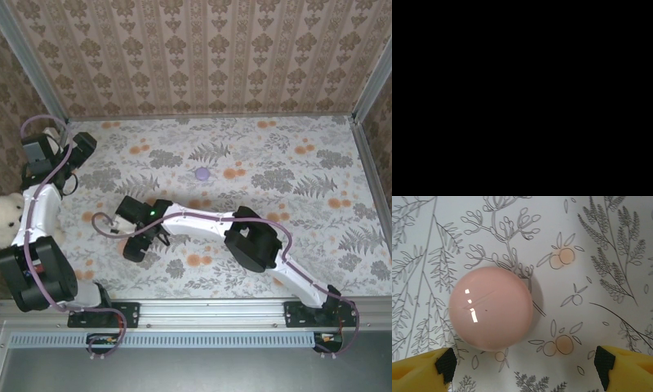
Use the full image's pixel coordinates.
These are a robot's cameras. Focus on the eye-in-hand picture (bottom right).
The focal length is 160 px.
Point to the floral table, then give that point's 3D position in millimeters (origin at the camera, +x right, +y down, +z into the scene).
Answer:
[604,245], at (52, -32, 103)

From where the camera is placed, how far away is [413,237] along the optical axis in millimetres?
111

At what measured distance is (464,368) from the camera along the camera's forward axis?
107mm

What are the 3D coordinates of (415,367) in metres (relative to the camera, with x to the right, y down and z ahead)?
(-0.048, 0.032, 0.069)

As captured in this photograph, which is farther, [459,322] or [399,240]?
[399,240]

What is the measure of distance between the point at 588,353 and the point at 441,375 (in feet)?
0.284

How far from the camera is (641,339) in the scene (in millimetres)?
100

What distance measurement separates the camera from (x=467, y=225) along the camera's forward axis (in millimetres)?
109

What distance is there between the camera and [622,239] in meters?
0.102

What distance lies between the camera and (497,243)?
107mm

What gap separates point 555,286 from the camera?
104 millimetres

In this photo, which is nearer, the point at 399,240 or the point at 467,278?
the point at 467,278

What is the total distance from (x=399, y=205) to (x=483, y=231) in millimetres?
65

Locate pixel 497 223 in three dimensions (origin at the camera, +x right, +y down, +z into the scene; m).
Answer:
(-0.018, -0.047, 0.108)

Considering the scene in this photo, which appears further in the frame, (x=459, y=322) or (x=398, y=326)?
(x=398, y=326)

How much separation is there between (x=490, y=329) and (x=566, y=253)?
68 millimetres

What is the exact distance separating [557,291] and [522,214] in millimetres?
57

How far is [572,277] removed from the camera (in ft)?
0.340
